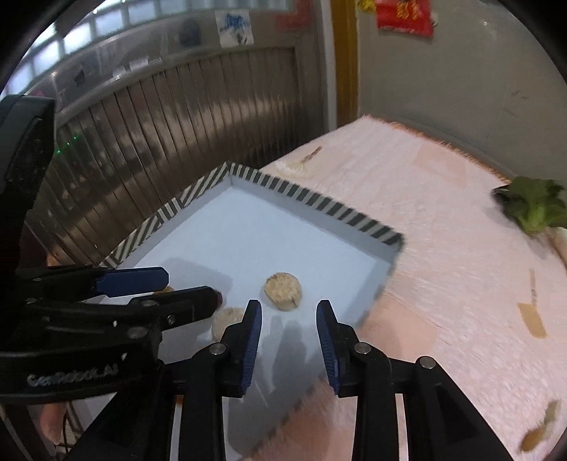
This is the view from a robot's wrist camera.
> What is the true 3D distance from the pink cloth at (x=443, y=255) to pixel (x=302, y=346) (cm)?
16.9 centimeters
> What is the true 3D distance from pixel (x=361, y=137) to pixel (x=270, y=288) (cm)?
35.6 centimeters
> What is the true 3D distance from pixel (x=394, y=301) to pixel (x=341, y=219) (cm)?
8.7 centimeters
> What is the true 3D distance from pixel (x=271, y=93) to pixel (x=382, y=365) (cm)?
51.1 centimeters
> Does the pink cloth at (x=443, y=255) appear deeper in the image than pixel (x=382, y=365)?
yep
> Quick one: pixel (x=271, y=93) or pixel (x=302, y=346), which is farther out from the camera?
pixel (x=271, y=93)
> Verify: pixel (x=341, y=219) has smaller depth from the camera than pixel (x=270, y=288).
nope
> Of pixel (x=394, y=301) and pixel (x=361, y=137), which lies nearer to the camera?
pixel (x=394, y=301)
